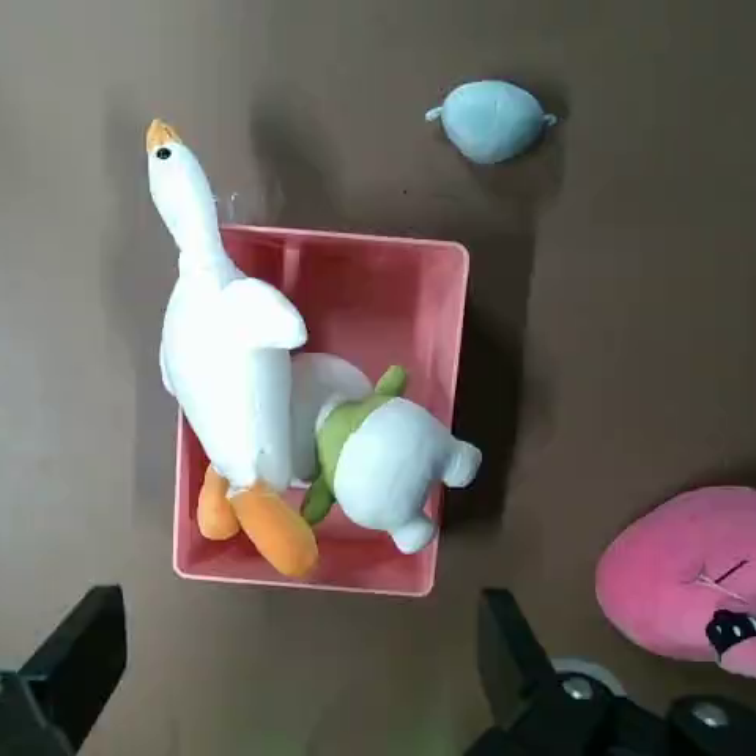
Q: Where is the white plush goose at column 230, row 329 vertically relative to where my hand is pointing, in the wrist camera image? A rough figure will do. Don't use digits.
A: six centimetres up
Q: How far is the white plush goose at column 230, row 329 laterally from where the fingertips are? A rough figure will do. Don't use digits.
A: seven centimetres to the left
Q: how far is the white plush goose at column 230, row 329 in front of gripper along the direction its pointing
A rough figure will do. Don't use digits.
A: thirty centimetres
